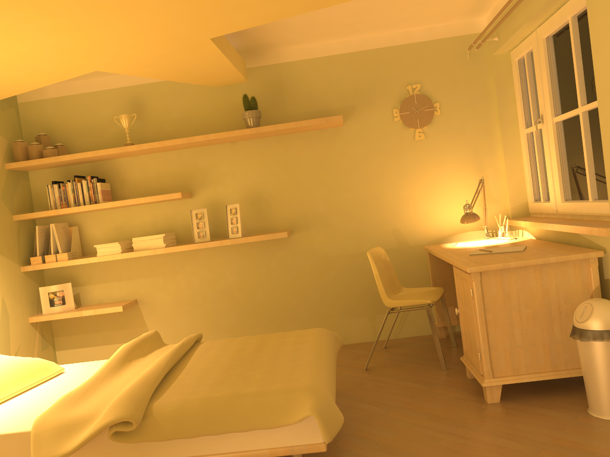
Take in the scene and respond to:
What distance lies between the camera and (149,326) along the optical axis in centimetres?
435

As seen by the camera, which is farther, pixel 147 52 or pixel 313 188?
pixel 313 188

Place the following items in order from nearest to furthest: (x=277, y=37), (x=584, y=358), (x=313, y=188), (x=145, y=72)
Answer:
1. (x=584, y=358)
2. (x=145, y=72)
3. (x=277, y=37)
4. (x=313, y=188)

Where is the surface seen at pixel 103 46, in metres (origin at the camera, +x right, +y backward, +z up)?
(-1.10, -2.89, 1.00)

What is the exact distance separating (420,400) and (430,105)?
229cm

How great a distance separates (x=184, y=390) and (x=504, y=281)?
1663 mm

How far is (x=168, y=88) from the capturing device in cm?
425

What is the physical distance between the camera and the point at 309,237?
13.9 ft

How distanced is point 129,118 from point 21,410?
2.41 m

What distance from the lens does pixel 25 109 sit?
14.2 ft

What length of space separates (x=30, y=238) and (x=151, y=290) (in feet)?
3.43

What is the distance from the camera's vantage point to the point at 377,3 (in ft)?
11.4

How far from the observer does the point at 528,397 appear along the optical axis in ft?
9.00

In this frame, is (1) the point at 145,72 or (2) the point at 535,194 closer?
(1) the point at 145,72

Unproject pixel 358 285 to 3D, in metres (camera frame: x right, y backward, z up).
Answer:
(0.43, -4.23, -0.46)

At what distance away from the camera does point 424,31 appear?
4.11 metres

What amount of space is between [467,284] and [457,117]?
1.76 m

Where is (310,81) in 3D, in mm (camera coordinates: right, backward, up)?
(45, -4181, 1162)

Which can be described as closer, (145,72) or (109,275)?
(145,72)

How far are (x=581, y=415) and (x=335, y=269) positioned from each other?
2.12 metres

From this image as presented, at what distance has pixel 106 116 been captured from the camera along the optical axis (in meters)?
4.29

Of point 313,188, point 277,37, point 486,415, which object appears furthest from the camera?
point 313,188

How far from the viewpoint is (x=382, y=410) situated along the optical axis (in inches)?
111
